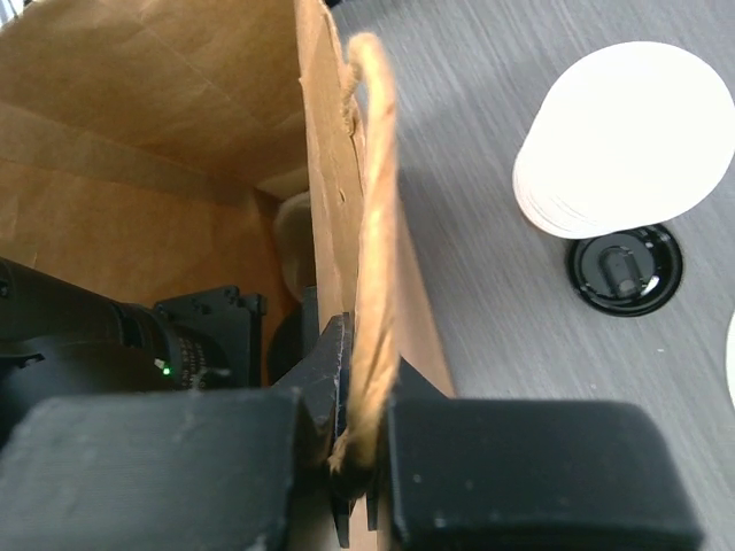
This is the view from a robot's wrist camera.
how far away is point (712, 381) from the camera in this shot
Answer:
0.377 meters
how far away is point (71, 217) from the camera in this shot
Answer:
0.232 meters
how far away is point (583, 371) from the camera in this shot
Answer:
0.397 meters
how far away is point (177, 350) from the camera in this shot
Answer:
0.170 meters
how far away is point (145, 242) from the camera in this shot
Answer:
0.274 meters
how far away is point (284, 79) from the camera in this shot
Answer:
0.239 meters
